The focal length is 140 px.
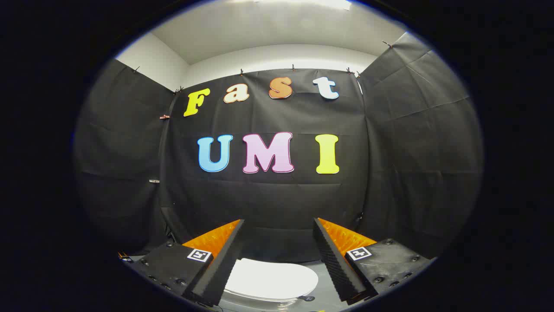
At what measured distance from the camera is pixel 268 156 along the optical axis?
3.130 feet

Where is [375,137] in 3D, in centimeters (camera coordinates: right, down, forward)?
(67.7, -19.8, 83.8)

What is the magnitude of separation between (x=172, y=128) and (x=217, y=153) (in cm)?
75.1

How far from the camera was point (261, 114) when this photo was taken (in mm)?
1021

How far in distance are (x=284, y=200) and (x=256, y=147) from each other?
46.2 centimetres

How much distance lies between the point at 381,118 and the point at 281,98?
0.786m

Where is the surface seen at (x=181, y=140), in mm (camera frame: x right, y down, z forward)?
(-942, -229, 1084)

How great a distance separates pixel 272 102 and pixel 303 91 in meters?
0.278

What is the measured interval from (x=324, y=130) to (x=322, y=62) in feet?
3.259

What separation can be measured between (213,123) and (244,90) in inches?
17.13

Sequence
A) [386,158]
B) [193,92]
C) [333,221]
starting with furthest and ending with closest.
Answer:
[193,92] > [333,221] > [386,158]

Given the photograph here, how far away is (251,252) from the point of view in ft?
2.950

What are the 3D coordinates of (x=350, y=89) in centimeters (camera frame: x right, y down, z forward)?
(60.9, -72.0, 98.0)

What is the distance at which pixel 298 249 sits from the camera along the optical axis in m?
0.869

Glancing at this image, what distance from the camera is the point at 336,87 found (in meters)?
0.999

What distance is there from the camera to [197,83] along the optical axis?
1275 millimetres

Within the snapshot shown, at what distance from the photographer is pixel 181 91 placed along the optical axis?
1.254m

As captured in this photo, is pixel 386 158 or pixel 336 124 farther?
pixel 336 124

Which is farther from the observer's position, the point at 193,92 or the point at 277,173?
the point at 193,92

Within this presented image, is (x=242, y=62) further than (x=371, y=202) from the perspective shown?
Yes

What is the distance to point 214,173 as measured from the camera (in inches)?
38.78

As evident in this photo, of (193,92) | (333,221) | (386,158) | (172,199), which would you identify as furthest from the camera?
(193,92)

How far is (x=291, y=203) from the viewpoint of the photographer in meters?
0.896
